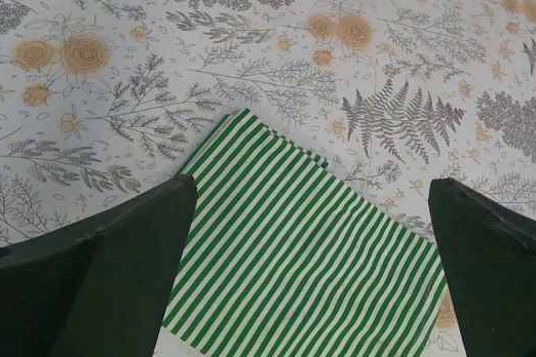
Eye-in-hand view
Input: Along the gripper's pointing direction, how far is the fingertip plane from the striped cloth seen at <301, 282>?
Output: About 4.9 centimetres.
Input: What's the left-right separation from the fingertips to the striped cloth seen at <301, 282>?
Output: Left: 1.4 centimetres.
